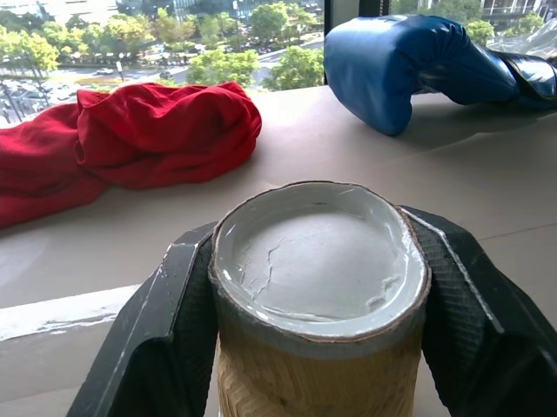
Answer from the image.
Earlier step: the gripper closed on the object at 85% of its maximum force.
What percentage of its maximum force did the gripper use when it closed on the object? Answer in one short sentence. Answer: The gripper used 85% of its maximum force.
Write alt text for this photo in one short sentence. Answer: A black gripper holds a wood-look cylinder above a pale surface by a window, with a red cloth and a blue boxing glove behind it.
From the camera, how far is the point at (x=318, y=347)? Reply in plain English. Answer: Depth: 2.4 inches.
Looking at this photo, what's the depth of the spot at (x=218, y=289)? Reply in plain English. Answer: Depth: 2.8 inches.
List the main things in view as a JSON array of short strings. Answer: ["black gripper fingers", "cylindrical object with a pale round end and wood-look side", "red cloth", "blue boxing glove", "pale surface", "window", "trees"]
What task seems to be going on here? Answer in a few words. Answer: Gripping and moving a cylindrical object
